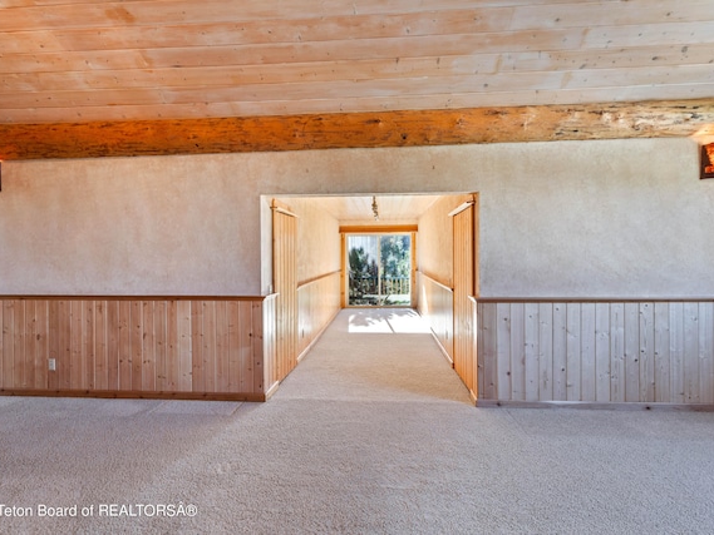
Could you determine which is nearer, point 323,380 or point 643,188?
point 643,188

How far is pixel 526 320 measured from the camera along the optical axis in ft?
11.2

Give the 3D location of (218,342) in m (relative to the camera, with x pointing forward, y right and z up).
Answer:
(3.56, -1.30, -0.71)

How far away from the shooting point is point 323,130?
3.36 m

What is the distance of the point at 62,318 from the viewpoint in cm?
365

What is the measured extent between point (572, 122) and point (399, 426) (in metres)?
2.87

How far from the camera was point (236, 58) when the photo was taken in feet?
8.99

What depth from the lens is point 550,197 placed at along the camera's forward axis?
11.2 ft

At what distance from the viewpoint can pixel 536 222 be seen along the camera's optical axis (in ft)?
11.2

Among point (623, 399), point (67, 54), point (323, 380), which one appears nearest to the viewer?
point (67, 54)

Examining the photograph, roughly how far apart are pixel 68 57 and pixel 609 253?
456 cm

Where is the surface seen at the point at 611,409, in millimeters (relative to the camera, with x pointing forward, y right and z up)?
(3332, 2170, -1210)

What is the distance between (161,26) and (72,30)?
626mm

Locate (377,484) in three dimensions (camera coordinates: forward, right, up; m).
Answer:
(2.21, 0.11, -1.25)

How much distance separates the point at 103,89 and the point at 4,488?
9.35ft

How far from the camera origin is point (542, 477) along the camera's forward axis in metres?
2.29

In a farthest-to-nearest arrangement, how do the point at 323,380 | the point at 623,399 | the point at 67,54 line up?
the point at 323,380
the point at 623,399
the point at 67,54

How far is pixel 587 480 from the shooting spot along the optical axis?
7.46ft

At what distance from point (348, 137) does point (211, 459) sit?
270 centimetres

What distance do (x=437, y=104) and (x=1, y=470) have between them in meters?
4.01

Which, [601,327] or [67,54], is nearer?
[67,54]

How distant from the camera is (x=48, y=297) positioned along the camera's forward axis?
3661mm

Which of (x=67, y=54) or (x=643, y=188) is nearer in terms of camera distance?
(x=67, y=54)
